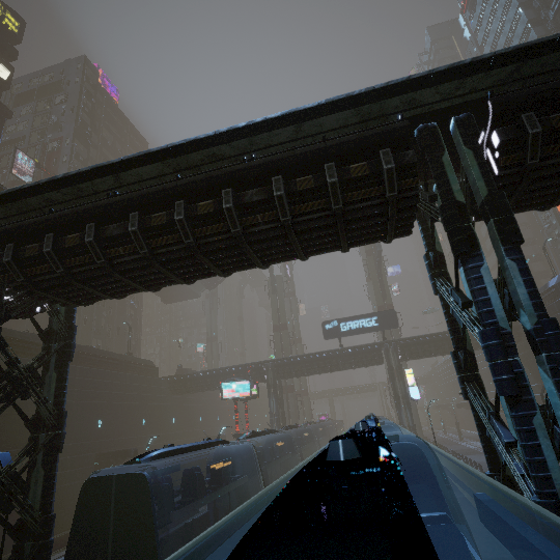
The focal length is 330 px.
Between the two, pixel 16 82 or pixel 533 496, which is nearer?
pixel 533 496

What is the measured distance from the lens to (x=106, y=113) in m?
59.5

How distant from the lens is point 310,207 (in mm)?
8384

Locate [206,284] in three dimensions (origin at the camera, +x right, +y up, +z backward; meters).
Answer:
(-10.79, -0.77, -50.33)

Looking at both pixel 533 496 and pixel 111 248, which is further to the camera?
pixel 111 248

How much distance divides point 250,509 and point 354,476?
54.0 ft

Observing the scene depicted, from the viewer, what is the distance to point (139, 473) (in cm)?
855

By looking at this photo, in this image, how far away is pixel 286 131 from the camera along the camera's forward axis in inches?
329

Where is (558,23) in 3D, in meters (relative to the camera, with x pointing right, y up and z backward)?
(30.24, 27.76, -35.78)

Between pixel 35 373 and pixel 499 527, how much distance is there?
12578 mm

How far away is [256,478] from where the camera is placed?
14892mm

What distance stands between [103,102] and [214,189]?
63.9m

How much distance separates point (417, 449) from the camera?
6.01m

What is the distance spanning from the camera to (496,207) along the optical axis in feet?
23.6

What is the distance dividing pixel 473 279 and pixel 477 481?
1911 centimetres

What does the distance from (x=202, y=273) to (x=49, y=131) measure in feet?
176

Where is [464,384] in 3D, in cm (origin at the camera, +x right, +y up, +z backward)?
(484, -273, -832)

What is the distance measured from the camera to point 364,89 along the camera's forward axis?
7.47m

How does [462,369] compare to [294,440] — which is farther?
[294,440]

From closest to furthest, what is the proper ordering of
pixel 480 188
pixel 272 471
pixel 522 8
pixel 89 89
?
pixel 480 188, pixel 272 471, pixel 522 8, pixel 89 89

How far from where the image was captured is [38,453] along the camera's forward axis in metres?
10.4

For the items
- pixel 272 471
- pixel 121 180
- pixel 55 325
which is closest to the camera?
pixel 121 180

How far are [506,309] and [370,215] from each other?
13.1 ft
